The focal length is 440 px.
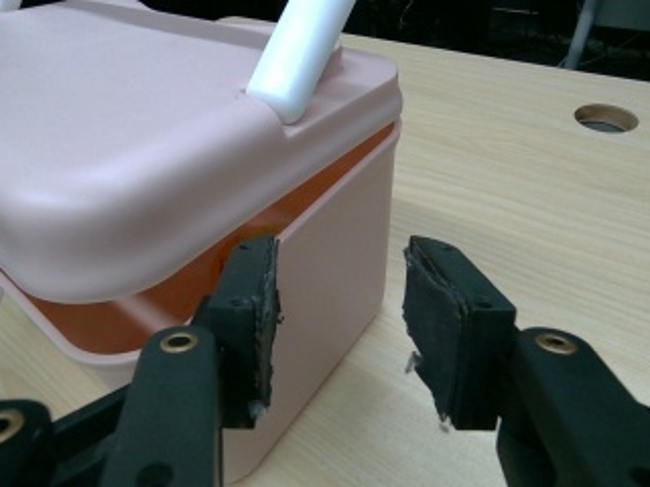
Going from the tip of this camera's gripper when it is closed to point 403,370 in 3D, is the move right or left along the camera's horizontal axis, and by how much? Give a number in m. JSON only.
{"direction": "right", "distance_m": 0.039}

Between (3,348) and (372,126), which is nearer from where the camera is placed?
(372,126)

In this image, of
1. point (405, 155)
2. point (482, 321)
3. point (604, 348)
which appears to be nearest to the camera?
point (482, 321)

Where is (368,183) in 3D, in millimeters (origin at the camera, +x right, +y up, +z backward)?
(18, 24, -181)

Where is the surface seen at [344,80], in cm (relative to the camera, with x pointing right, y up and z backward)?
(0.7, 6.3, -17.0)

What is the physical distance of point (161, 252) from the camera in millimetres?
98

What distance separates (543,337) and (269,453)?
0.591ft

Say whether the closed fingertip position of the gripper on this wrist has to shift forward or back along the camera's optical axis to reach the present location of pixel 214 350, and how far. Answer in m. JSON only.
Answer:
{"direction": "back", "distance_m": 0.045}

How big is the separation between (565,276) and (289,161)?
0.223 m

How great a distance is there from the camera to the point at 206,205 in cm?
10.5

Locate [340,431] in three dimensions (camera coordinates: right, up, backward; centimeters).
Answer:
(0.7, -9.4, -22.2)

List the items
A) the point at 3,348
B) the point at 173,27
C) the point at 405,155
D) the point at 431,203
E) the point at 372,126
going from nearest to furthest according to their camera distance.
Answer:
the point at 372,126 → the point at 173,27 → the point at 3,348 → the point at 431,203 → the point at 405,155

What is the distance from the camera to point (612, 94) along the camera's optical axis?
16.96 inches

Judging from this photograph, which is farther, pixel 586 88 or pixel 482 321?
pixel 586 88

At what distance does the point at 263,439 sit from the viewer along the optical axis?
20.0cm

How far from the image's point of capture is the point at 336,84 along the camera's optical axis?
167 millimetres

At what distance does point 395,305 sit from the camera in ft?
0.901

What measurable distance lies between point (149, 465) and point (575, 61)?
1829 millimetres

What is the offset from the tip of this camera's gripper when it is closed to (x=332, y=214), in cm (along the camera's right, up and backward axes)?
(-0.1, 1.7, -5.3)

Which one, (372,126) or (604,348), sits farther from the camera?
(604,348)

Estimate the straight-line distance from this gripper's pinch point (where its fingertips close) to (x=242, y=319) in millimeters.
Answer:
44

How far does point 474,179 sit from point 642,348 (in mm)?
163

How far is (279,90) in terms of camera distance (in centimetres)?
13.6

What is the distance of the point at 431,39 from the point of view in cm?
201.1

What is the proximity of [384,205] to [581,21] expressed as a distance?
1624mm

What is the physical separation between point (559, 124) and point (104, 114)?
1.292 ft

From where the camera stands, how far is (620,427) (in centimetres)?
5.4
